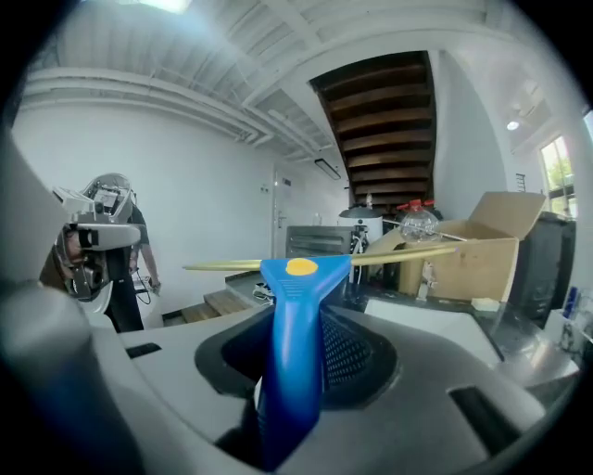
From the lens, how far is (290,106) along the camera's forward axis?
5.246 ft

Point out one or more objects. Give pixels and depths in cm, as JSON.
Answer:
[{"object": "blue plastic squeegee", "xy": [295, 305], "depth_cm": 8.1}]

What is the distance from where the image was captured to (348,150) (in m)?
1.728

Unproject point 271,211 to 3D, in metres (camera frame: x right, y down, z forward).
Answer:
(-0.502, -0.454, 2.584)

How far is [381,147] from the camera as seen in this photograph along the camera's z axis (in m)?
1.539

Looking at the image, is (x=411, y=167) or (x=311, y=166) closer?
(x=411, y=167)

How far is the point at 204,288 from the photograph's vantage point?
1.645 meters

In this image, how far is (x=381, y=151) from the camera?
1.631 m

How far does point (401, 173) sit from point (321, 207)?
2.512 metres

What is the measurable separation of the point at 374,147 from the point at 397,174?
1.823 feet

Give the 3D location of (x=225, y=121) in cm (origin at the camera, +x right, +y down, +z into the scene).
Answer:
(-105.2, -166.5, 157.2)

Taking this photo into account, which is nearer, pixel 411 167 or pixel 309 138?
pixel 411 167

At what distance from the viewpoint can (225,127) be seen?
1.610 m

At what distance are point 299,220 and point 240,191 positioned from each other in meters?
1.591

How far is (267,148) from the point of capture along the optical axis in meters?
2.371

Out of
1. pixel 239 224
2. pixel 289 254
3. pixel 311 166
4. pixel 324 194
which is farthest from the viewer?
pixel 324 194

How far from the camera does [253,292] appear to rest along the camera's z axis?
1600 mm

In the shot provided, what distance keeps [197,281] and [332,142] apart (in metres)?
3.070
